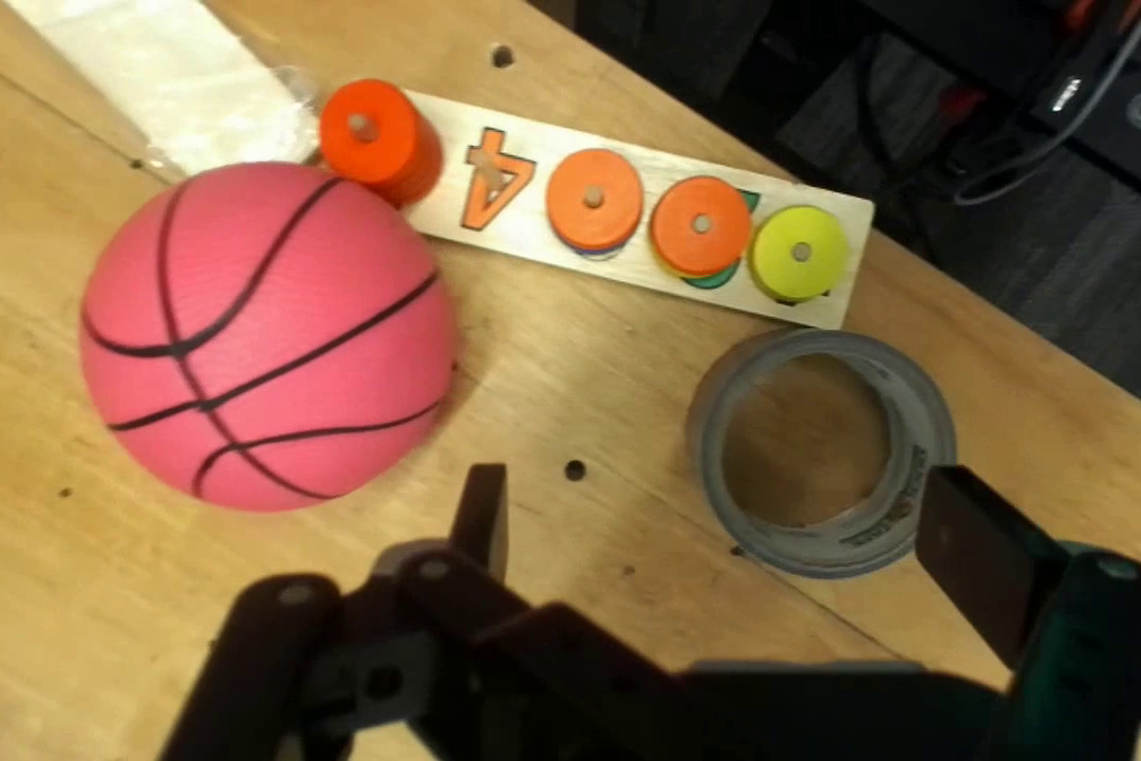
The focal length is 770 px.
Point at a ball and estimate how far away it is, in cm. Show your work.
Position in the image: (268, 320)
Endpoints: (97, 408), (434, 265)
Apparent size = √((434 − 97)² + (408 − 265)²) = 366 px
True size ≈ 11.1 cm
Distance from the camera = focal length × true size / apparent size = 770 × 11.1 / 366 = 23.4 cm
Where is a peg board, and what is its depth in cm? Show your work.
Position in the image: (541, 144)
Endpoints: (609, 278), (641, 146)
Apparent size = √((641 − 609)² + (278 − 146)²) = 136 px
True size ≈ 5.3 cm
Distance from the camera = focal length × true size / apparent size = 770 × 5.3 / 136 = 30.0 cm
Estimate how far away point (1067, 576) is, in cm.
11.5
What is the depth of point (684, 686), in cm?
8.6
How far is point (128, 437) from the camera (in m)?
0.238
